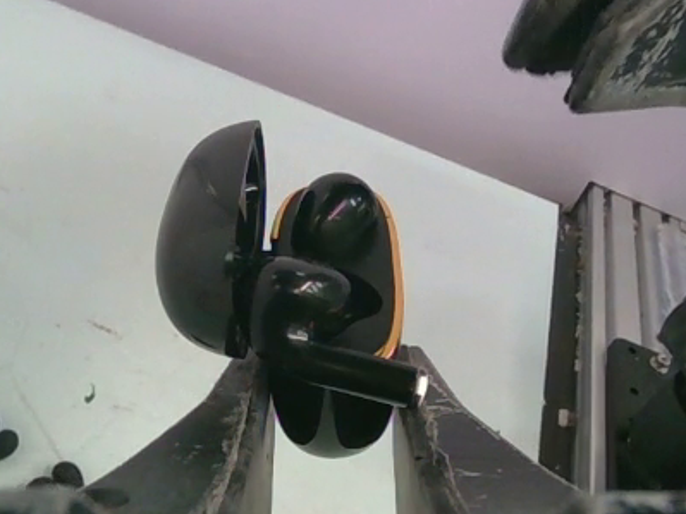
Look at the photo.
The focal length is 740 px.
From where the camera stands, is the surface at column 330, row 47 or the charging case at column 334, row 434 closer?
the charging case at column 334, row 434
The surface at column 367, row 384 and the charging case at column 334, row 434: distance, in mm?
15 millimeters
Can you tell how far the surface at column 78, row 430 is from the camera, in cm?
37.4 centimeters
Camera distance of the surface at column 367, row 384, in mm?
112 millimeters
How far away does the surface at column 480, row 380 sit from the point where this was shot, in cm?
47.8 centimeters
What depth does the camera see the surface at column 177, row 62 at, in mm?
655 millimeters
